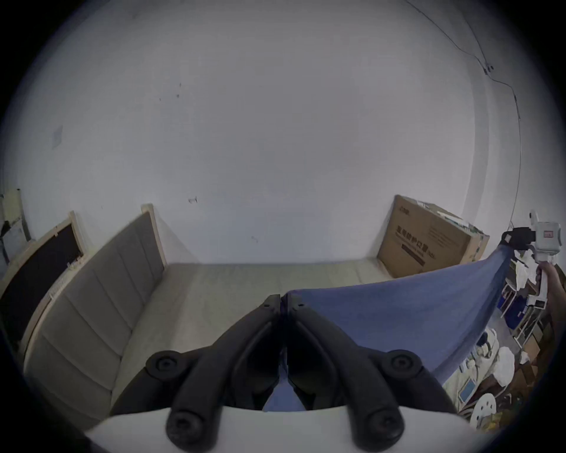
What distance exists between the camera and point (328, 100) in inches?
26.34

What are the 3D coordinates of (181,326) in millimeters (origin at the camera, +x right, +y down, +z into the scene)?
(-424, 415, 535)

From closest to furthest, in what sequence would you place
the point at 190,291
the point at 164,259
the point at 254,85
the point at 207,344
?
the point at 207,344 → the point at 254,85 → the point at 190,291 → the point at 164,259

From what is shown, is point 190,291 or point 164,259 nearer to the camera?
point 190,291

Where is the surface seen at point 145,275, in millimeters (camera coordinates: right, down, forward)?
(-686, 237, 627)

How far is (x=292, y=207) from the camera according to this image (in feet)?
2.932

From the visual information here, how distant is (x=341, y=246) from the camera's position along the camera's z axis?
1.061 metres

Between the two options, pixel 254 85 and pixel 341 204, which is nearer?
pixel 254 85

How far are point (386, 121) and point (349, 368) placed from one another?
1138mm

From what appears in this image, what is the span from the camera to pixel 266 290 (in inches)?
31.69

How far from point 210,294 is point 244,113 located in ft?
2.901

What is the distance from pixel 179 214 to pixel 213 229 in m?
0.212

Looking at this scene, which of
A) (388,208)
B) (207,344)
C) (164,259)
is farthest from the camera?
(388,208)

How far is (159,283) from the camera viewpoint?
0.730m

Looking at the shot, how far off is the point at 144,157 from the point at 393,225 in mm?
1590

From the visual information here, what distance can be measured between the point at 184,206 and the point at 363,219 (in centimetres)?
106.9

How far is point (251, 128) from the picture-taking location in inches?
27.10

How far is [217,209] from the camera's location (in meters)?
0.833

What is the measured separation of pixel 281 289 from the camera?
32.30 inches

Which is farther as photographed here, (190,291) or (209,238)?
(209,238)

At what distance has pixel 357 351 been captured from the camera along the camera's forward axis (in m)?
0.051

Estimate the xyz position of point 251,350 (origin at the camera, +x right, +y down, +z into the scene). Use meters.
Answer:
(-0.014, 0.054, 0.060)

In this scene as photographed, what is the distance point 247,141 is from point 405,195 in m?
1.091
